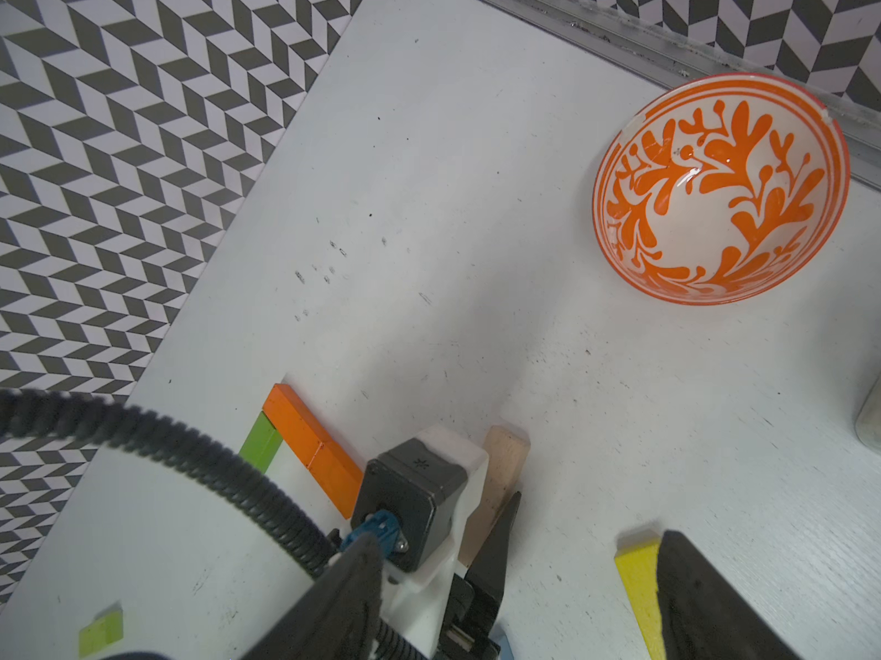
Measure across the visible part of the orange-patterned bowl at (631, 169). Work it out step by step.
Real span ≈ 12.3 cm
Edge pixels: (654, 100), (786, 279)
Span in the image = √((786 - 654)² + (279 - 100)²) = 222 px
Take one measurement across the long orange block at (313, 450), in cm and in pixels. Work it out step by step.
Real span ≈ 3.5 cm
Edge pixels: (300, 461), (331, 437)
Span in the image = √((331 - 300)² + (461 - 437)²) = 39 px
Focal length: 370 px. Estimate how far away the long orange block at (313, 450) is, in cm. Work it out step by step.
Depth = focal length · real span / span in the image = 370 · 3.5 / 39 = 33.2 cm
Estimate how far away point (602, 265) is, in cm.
25.7
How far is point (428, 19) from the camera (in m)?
0.37
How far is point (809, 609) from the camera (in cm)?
18.6
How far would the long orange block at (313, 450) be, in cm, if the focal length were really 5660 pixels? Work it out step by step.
Depth = focal length · real span / span in the image = 5660 · 3.5 / 39 = 507.9 cm
